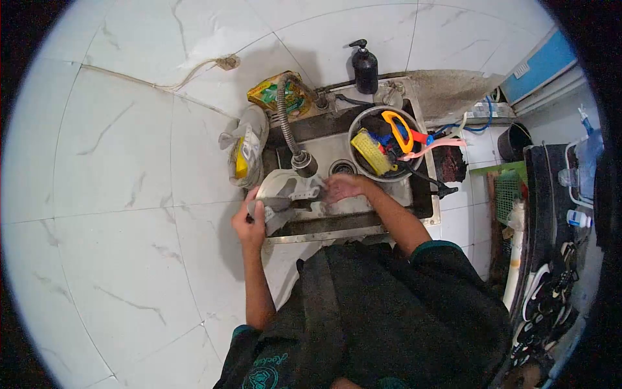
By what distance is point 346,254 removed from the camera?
373mm

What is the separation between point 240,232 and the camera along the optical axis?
41.7cm

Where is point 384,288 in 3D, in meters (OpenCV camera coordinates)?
(0.127, 0.141, 0.282)

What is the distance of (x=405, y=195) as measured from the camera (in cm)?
69.8

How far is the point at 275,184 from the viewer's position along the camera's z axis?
44.5 centimetres

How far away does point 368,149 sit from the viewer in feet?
1.550

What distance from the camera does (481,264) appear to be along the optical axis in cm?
94.8

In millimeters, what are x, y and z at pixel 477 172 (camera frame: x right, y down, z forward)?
(1171, -197, 973)

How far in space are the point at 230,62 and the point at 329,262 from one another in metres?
0.471

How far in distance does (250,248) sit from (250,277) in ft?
0.236

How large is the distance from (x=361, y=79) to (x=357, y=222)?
0.563m

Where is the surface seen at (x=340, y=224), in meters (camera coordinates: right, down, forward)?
(0.143, 0.095, 0.816)

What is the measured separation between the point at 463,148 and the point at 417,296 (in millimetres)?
1258

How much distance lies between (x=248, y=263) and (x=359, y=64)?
536 mm

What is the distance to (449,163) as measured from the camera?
1.038 metres

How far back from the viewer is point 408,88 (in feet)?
1.548

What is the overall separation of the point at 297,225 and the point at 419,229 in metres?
0.538

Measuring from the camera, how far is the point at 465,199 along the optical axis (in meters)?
1.055
